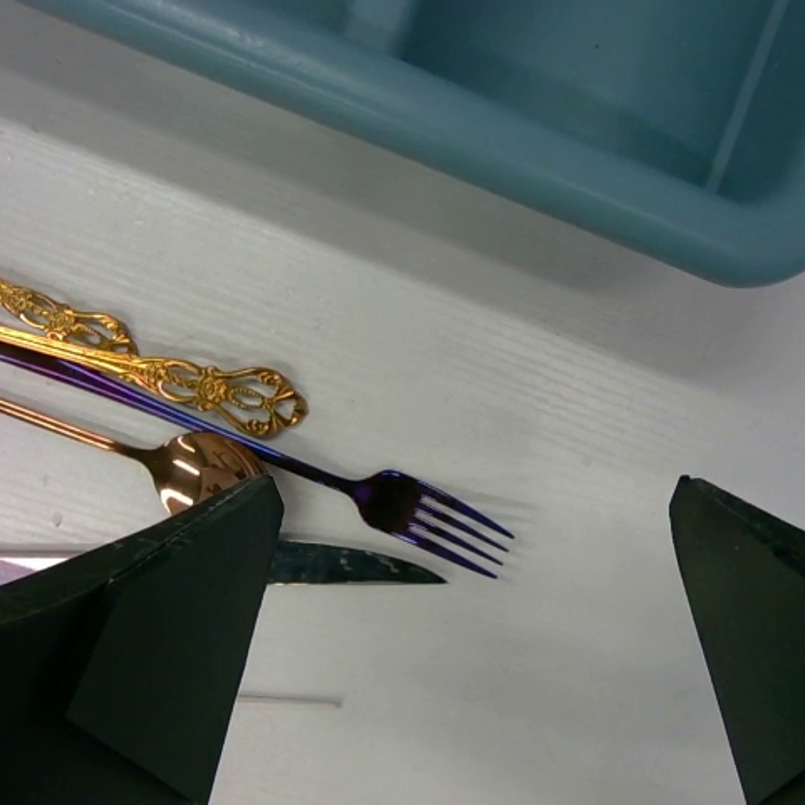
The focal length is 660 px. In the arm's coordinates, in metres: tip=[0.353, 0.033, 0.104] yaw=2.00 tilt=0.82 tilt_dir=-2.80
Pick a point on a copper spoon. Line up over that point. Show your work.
Copper spoon: at (192, 468)
Where the gripper would land: (448, 443)
Gap right in the picture ~ -0.091 m
Gap up in the picture ~ -0.006 m
Picture right, in the arm's axes = (cos(yaw), sin(yaw)) = (cos(2.00), sin(2.00)) = (-0.416, 0.909)
Picture up, in the arm's axes = (-sin(yaw), cos(yaw)) = (-0.909, -0.416)
Move = gap right * picture right + gap up * picture up = -0.091 * (-0.416, 0.909) + (-0.006) * (-0.909, -0.416) = (0.043, -0.080) m
Goal = tip + move = (0.353, 0.033) + (0.043, -0.080) = (0.396, -0.047) m
Distance to move = sqrt(0.043**2 + (-0.080)**2) = 0.091 m
Lined up to begin with (within 0.02 m)? 0.091 >= 0.02, so no
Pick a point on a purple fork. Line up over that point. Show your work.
Purple fork: at (403, 507)
Where the gripper would land: (448, 443)
Gap right in the picture ~ -0.018 m
Gap up in the picture ~ -0.024 m
Picture right, in the arm's axes = (cos(yaw), sin(yaw)) = (cos(2.00), sin(2.00)) = (-0.416, 0.909)
Picture up, in the arm's axes = (-sin(yaw), cos(yaw)) = (-0.909, -0.416)
Move = gap right * picture right + gap up * picture up = -0.018 * (-0.416, 0.909) + (-0.024) * (-0.909, -0.416) = (0.029, -0.006) m
Goal = tip + move = (0.353, 0.033) + (0.029, -0.006) = (0.382, 0.027) m
Distance to move = sqrt(0.029**2 + (-0.006)**2) = 0.030 m
Lined up to begin with (within 0.02 m)? 0.030 >= 0.02, so no
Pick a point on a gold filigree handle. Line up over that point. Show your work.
Gold filigree handle: at (98, 331)
Where the gripper would land: (448, 443)
Gap right in the picture ~ -0.127 m
Gap up in the picture ~ 0.043 m
Picture right, in the arm's axes = (cos(yaw), sin(yaw)) = (cos(2.00), sin(2.00)) = (-0.416, 0.909)
Picture up, in the arm's axes = (-sin(yaw), cos(yaw)) = (-0.909, -0.416)
Move = gap right * picture right + gap up * picture up = -0.127 * (-0.416, 0.909) + 0.043 * (-0.909, -0.416) = (0.014, -0.133) m
Goal = tip + move = (0.353, 0.033) + (0.014, -0.133) = (0.367, -0.100) m
Distance to move = sqrt(0.014**2 + (-0.133)**2) = 0.134 m
Lined up to begin with (within 0.02 m)? 0.134 >= 0.02, so no
